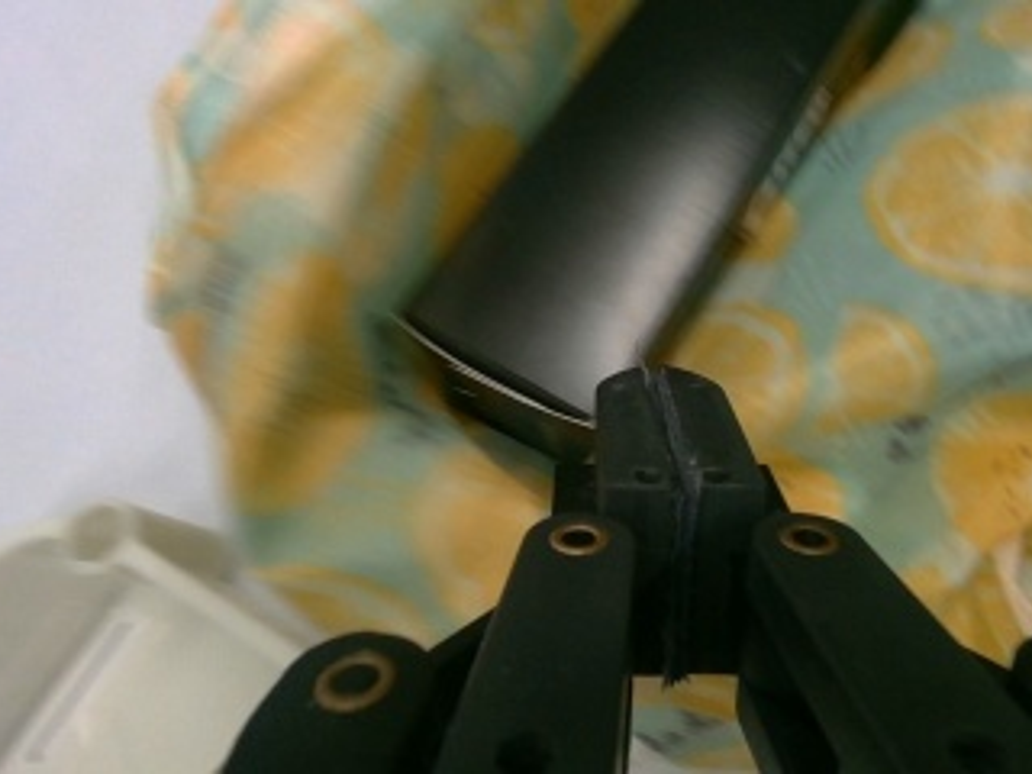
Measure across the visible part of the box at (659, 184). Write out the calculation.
Physical size ≈ 4.9 cm
Endpoints: (558, 107), (733, 240)
Size in pixels = √((733 - 558)² + (240 - 107)²) = 220 px
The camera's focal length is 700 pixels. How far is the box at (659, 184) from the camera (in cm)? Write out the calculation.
Distance = focal length · physical size / size in pixels = 700 · 4.9 / 220 = 15.6 cm
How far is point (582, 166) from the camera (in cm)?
14.9
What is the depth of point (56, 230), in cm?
23.1
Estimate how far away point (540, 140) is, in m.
0.152
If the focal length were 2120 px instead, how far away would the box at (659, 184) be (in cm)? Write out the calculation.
Distance = focal length · physical size / size in pixels = 2120 · 4.9 / 220 = 47.2 cm
